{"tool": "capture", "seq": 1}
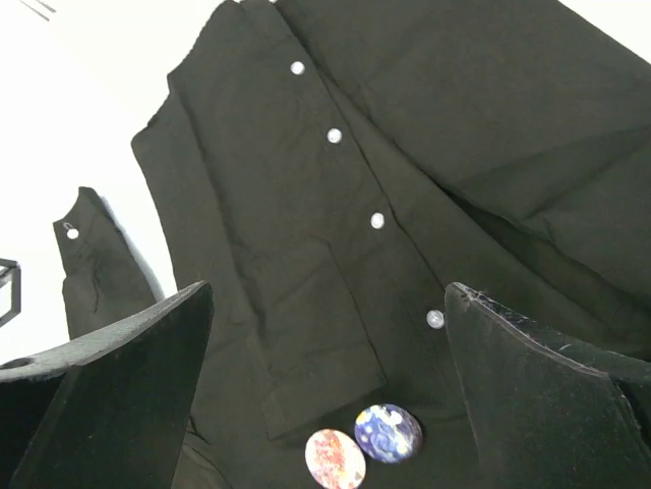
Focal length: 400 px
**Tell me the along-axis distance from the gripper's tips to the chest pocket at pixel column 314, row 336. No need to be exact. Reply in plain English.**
Something like 2 inches.

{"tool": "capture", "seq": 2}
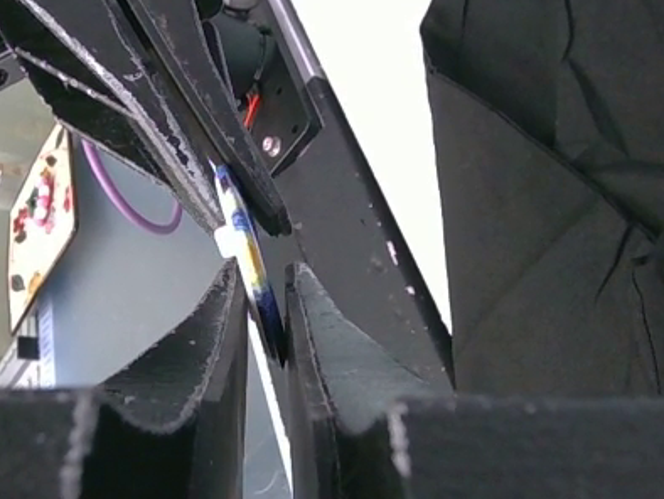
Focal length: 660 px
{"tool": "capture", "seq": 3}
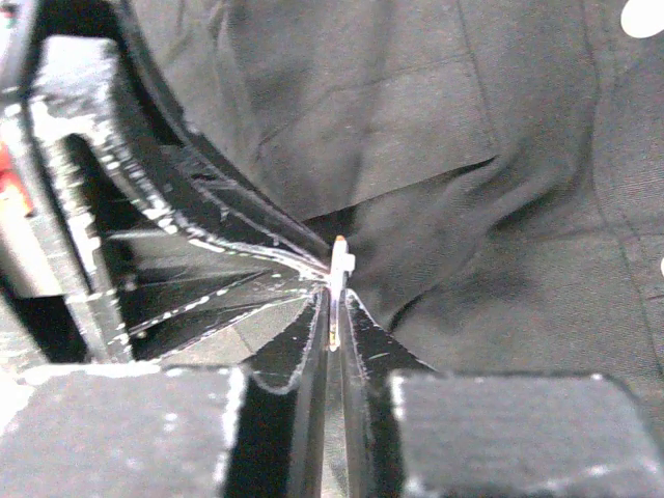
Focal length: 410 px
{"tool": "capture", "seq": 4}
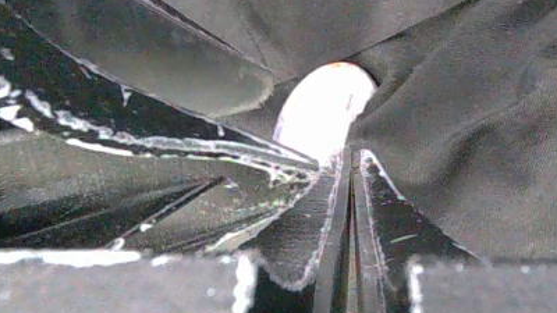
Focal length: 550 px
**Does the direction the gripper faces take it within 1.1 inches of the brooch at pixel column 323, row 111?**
Yep.

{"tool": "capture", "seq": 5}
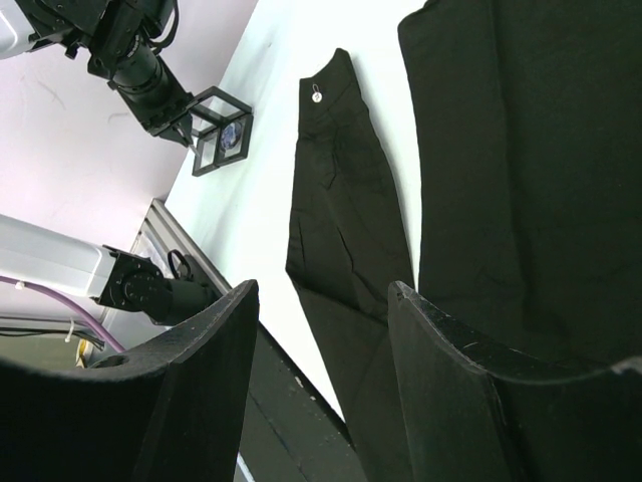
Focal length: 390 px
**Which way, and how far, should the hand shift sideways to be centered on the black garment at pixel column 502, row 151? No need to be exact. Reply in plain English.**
About 6 inches to the right.

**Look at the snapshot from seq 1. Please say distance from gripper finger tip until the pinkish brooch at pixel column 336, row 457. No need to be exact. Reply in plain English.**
7 inches away.

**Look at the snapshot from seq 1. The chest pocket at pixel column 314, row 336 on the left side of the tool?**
Yep.

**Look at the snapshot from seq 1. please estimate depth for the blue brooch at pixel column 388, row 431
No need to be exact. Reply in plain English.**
10 inches, roughly.

